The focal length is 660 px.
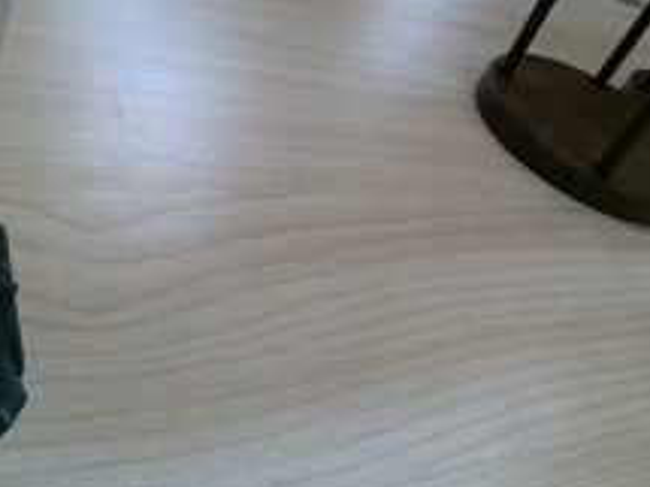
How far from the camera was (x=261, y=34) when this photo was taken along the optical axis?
26.5 centimetres

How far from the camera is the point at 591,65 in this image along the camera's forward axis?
1.283ft

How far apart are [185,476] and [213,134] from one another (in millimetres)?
112

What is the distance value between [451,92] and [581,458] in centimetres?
17.4

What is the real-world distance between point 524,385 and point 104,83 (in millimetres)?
152

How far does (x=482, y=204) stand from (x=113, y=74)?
13.2 centimetres

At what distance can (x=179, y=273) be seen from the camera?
0.519ft

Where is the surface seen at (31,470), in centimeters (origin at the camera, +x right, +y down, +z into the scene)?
(-5.2, 4.0, 11.3)

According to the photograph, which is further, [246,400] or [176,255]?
[176,255]

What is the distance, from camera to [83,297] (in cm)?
14.2

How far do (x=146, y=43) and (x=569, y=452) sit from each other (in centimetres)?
18.4

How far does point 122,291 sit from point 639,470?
134 millimetres

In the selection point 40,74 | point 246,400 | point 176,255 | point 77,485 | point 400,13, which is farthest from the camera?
point 400,13

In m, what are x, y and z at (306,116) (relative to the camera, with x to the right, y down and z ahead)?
(-0.007, -0.045, 0.232)

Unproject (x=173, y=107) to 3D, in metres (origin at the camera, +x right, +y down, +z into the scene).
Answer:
(-0.048, -0.043, 0.206)

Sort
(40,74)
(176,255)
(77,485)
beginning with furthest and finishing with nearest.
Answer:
1. (40,74)
2. (176,255)
3. (77,485)

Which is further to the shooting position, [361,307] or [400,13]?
[400,13]

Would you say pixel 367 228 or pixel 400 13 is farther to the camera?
pixel 400 13

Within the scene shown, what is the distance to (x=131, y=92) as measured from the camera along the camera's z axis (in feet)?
0.668

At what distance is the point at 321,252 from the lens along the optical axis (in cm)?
18.3

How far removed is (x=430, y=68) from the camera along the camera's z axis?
0.990 ft

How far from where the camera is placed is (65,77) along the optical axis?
0.196 metres

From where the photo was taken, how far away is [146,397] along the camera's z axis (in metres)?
0.131
